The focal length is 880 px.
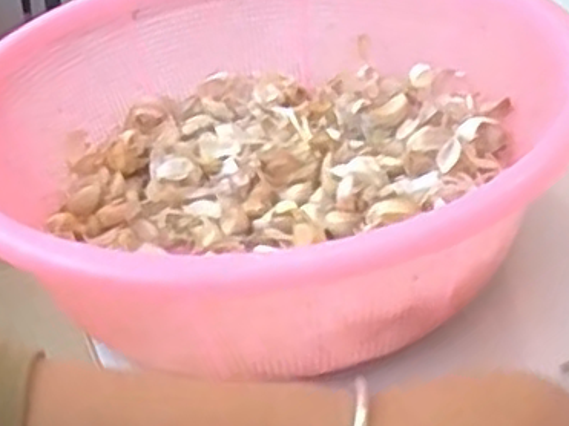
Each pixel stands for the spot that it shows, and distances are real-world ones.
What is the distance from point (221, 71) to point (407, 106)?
6.20 inches

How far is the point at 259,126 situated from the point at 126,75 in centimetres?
10.8

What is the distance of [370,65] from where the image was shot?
2.150 feet

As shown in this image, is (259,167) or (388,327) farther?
(259,167)

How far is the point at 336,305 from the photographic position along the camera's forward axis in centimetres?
41.7

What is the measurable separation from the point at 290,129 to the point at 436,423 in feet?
1.205

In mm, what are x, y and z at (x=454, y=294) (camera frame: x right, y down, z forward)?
(90, 43, 467)

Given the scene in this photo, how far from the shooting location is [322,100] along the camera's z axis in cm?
66.6

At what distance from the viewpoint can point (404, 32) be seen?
660 mm

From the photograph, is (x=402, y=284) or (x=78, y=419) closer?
(x=78, y=419)

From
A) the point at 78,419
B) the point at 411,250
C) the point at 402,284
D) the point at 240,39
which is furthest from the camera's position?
the point at 240,39

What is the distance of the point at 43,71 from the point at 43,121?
0.036 meters

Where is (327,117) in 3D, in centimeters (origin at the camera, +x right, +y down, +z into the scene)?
(3.2, -7.1, 65.3)

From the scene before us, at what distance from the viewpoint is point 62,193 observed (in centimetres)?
61.2

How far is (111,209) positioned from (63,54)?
122 millimetres

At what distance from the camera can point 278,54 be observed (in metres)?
0.706

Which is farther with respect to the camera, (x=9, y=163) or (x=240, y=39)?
(x=240, y=39)

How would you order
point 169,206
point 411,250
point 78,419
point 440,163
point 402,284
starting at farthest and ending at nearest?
1. point 169,206
2. point 440,163
3. point 402,284
4. point 411,250
5. point 78,419

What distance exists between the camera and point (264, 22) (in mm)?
697

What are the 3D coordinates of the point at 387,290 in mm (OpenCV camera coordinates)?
(50, 37, 427)

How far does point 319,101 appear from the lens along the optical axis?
66.1cm

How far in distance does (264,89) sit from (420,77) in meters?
0.116

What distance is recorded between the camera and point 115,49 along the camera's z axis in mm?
662
